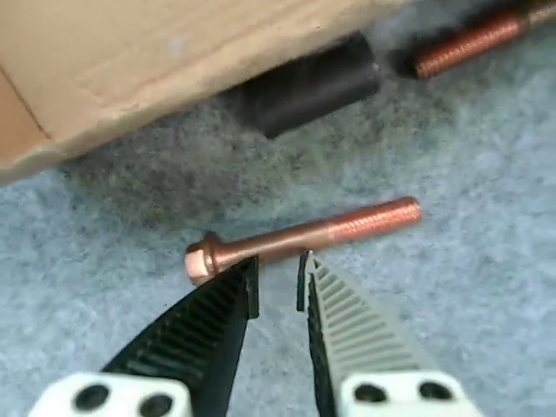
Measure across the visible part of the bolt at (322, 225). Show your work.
Real size ≈ 7.7 cm
Edges: (185, 263), (416, 200)
Apparent size = √((416 − 185)² + (263 − 200)²) = 239 px
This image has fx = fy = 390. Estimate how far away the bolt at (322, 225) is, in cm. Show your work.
Distance from the camera = focal length × real size / apparent size = 390 × 7.7 / 239 = 12.6 cm
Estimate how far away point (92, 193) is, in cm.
13.0
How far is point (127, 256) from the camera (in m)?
0.14
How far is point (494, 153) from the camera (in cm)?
12.1
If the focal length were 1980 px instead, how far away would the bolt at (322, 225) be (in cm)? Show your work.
Distance from the camera = focal length × real size / apparent size = 1980 × 7.7 / 239 = 63.8 cm
